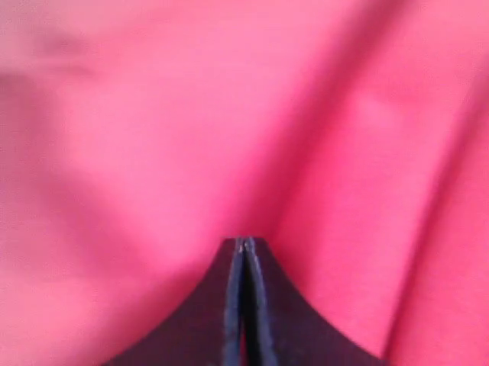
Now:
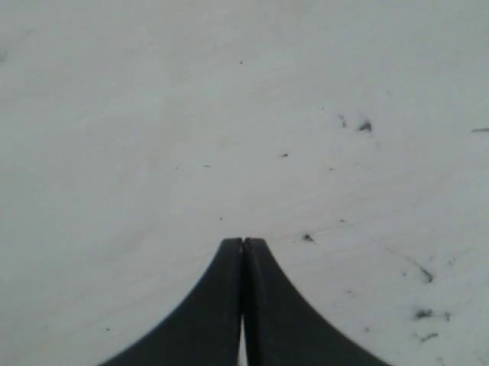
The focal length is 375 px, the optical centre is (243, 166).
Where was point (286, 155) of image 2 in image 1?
out of view
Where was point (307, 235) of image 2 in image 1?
out of view
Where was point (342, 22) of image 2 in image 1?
out of view
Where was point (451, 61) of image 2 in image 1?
out of view
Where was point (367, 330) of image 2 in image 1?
out of view
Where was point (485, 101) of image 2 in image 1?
[27, 259]
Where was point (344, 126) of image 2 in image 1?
out of view
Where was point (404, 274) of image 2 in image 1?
out of view
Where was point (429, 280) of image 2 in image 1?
out of view
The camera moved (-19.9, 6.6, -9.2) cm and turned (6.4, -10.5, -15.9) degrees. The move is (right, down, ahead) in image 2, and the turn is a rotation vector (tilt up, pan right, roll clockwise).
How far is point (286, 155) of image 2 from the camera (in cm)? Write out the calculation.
In image 1: out of view, so can't triangulate
Estimated depth ≈ 22.3 cm
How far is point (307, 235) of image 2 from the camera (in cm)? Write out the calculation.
In image 1: out of view, so can't triangulate
Estimated depth ≈ 21.5 cm
